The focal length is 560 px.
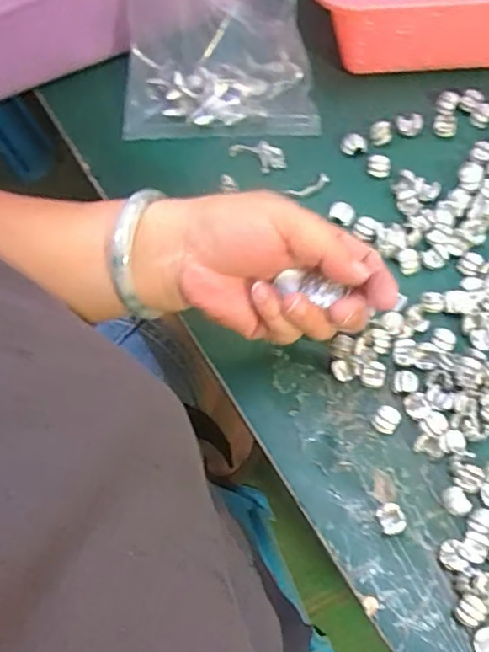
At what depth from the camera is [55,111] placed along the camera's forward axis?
516mm

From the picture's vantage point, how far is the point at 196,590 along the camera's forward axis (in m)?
0.22

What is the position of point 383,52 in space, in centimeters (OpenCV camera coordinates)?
(11.8, -20.9, 50.0)

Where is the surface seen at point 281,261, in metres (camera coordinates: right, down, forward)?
(0.022, -0.029, 0.311)

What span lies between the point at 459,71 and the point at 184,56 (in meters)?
0.21

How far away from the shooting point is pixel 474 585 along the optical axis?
0.27m

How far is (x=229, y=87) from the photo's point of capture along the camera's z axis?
19.21 inches

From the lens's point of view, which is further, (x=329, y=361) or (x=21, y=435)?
(x=329, y=361)

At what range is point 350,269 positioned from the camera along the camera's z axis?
30.9 cm

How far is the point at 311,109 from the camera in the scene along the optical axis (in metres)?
0.48

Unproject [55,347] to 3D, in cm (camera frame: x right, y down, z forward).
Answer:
(-7.5, 1.3, 24.4)

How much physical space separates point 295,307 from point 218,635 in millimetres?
167

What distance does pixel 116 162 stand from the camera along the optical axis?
0.49 meters

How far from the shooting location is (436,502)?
30.6 cm

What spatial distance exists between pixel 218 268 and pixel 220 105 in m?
0.21

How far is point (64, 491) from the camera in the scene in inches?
7.93

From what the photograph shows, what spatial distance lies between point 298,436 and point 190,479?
0.10 meters

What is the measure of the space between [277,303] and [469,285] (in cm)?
15.0

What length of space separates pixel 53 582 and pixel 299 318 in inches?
7.07
